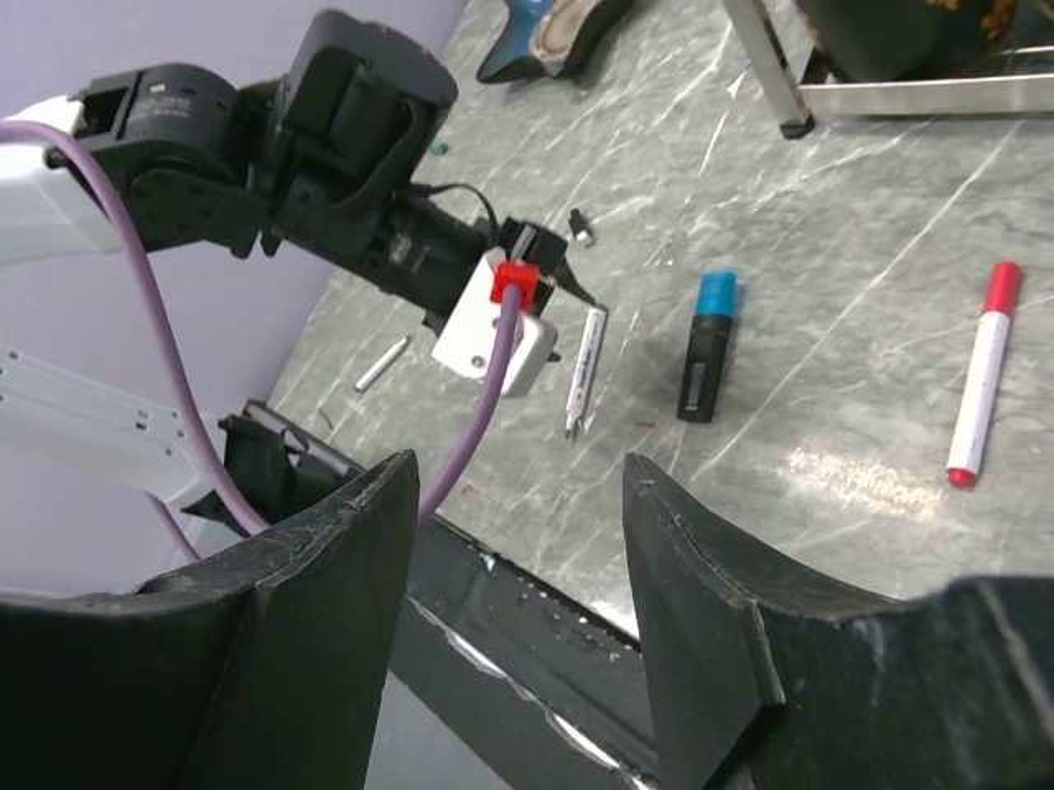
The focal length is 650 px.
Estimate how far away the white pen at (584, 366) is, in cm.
52.8
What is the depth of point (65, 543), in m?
0.729
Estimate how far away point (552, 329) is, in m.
0.309
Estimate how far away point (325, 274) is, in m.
0.872
